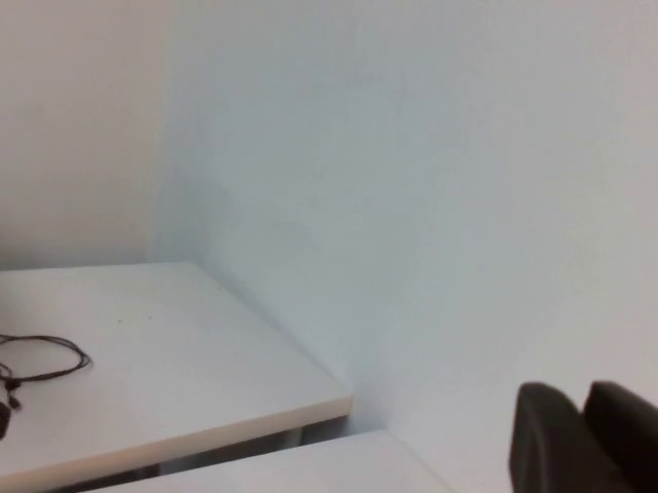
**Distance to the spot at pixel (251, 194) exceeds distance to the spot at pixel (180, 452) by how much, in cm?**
38cm

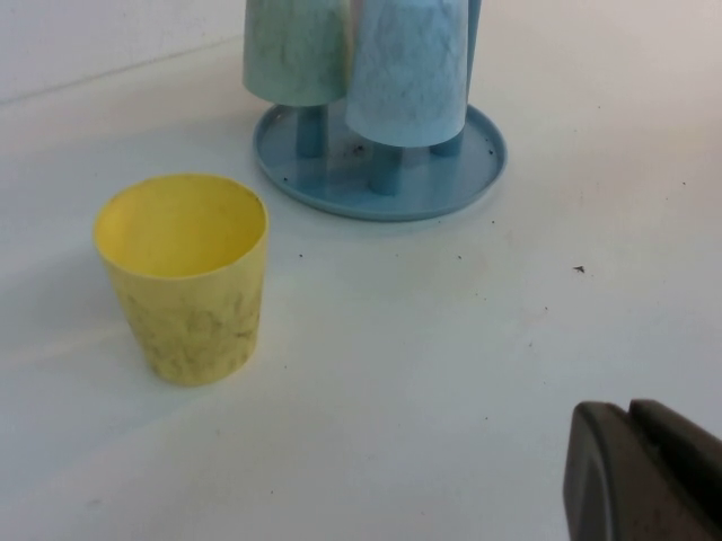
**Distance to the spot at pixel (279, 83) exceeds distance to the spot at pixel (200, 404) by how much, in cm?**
11cm

